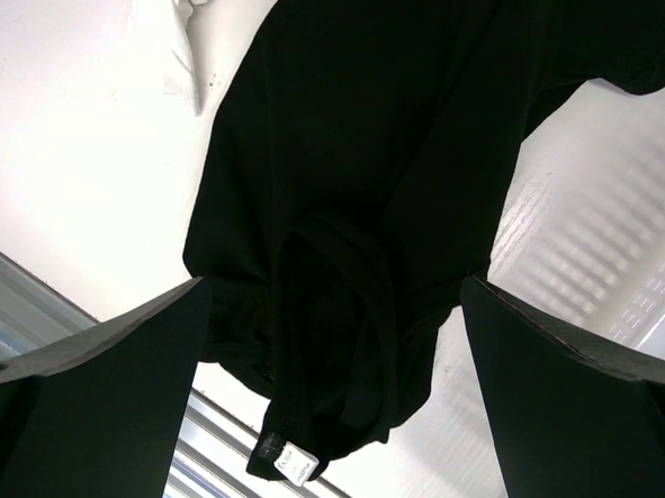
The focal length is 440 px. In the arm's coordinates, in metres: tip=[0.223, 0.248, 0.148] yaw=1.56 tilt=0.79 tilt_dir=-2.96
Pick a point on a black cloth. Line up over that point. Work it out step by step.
Black cloth: at (389, 87)
Where the gripper would land: (370, 251)
Offset right in the picture: about 0.008 m
Offset up in the picture: about 0.092 m
Picture right, in the arm's axes = (cos(yaw), sin(yaw)) = (cos(1.56), sin(1.56)) = (0.011, 1.000)
Picture up, in the arm's axes = (-sin(yaw), cos(yaw)) = (-1.000, 0.011)
Move = offset right * picture right + offset up * picture up = 0.008 * (0.011, 1.000) + 0.092 * (-1.000, 0.011) = (-0.092, 0.009) m
Goal = tip + move = (0.223, 0.248) + (-0.092, 0.009) = (0.131, 0.257) m
Length of the move = sqrt((-0.092)^2 + 0.009^2) = 0.092 m
Already lined up (within 0.02 m)? 0.092 >= 0.02, so no
